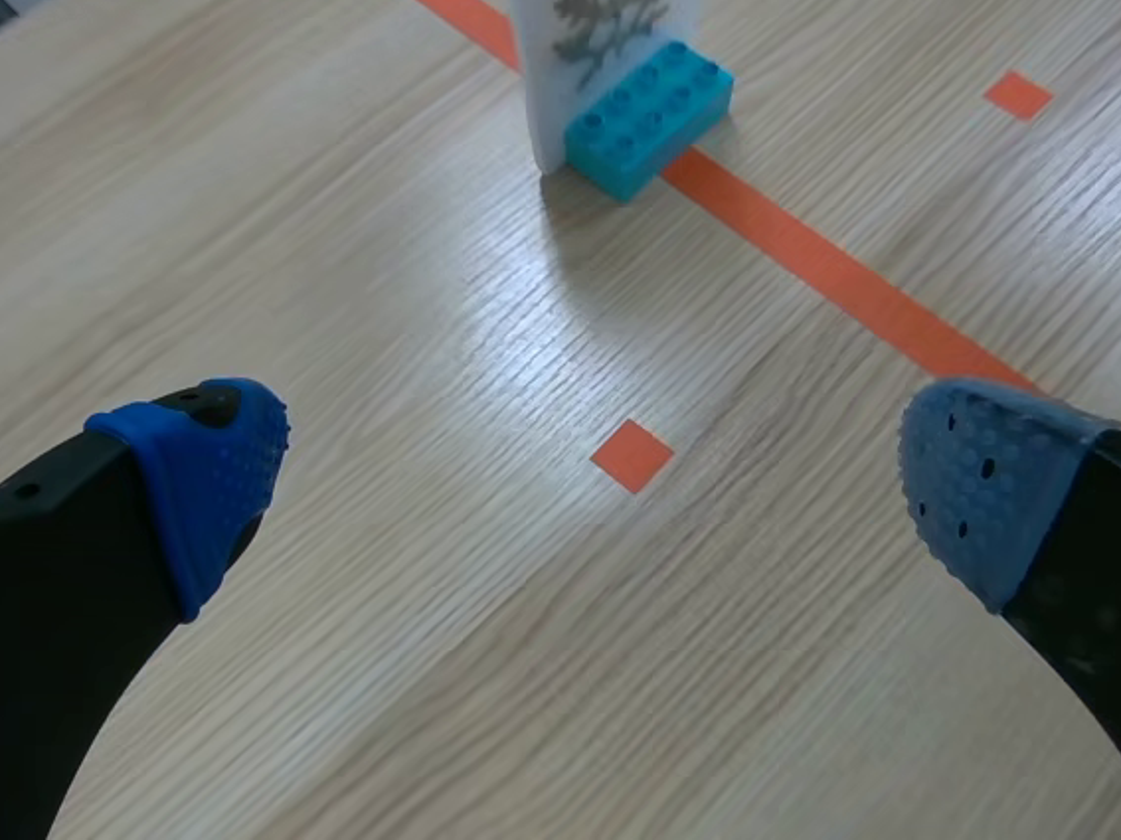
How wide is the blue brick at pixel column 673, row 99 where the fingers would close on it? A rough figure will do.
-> 0.03 m.
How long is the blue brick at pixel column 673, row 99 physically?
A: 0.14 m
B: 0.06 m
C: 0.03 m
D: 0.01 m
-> B
